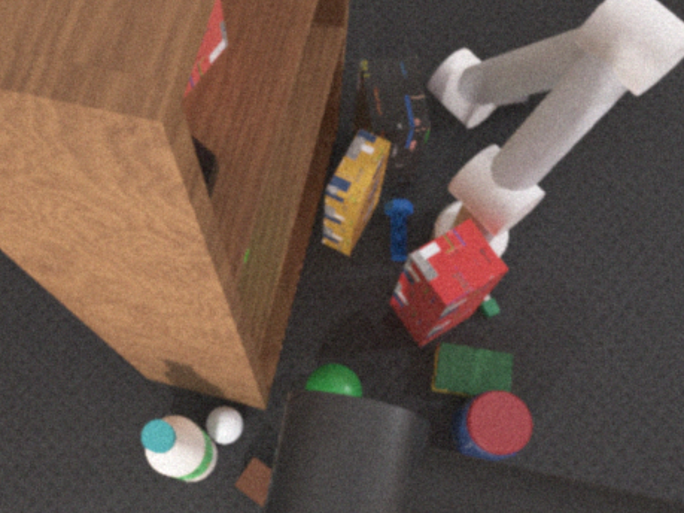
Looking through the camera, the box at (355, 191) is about 83.9 centimeters away.
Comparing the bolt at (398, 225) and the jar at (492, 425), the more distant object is the bolt.
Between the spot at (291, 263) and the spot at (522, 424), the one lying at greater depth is the spot at (291, 263).
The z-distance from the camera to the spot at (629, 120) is 108.2 centimeters.
